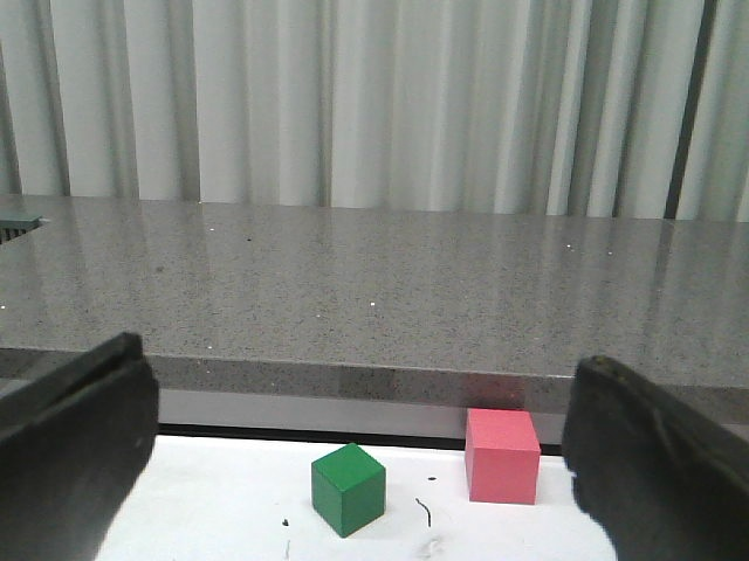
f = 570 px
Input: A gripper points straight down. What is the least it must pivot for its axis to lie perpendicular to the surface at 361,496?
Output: Roughly 88 degrees.
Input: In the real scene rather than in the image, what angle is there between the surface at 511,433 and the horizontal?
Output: Roughly 1 degree.
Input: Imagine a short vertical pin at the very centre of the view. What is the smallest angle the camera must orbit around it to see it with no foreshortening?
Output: Roughly 22 degrees.
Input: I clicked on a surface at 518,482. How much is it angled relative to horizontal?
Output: Roughly 90 degrees.
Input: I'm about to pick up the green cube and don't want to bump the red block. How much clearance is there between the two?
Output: Roughly 78 millimeters.
